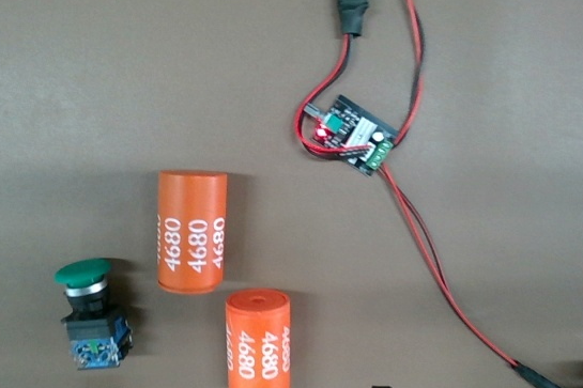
will need to grip the orange cylinder at 192,196, how wide is it
(in millimeters) Format: JSON
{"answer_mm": 44}
how long is the orange cylinder at 192,196 actually, not in the image
(in millimeters) Format: JSON
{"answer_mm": 80}
Camera-to-orange cylinder at 192,196 range? (in millimeters) Format: JSON
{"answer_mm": 264}
